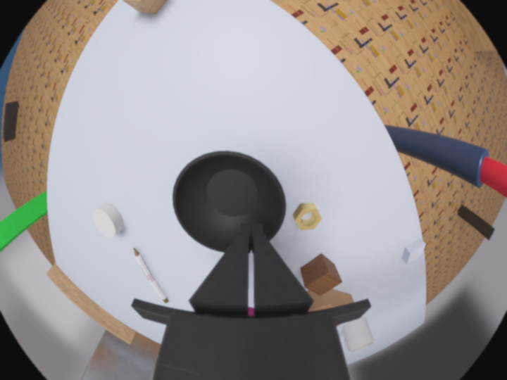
**Find: distance between gripper tips and the block seen at (413, 250). I need it in cm. No need to be exact.**
around 29 cm

**Of the bowl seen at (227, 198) and the block seen at (320, 275), which is nearer to your fingertips?**
the bowl

**What's the distance from the claw tips to point (291, 20), in cm? No need to be exact.**
around 20 cm

**how much further does the gripper need to advance to be level with the nut
I need it in cm. No need to be exact.**
around 5 cm

**How far am I from the mug, measured at the fingertips, in cm? No need to be exact.**
around 43 cm

**wrist cam says up or down from the gripper axis for the pencil?**
down

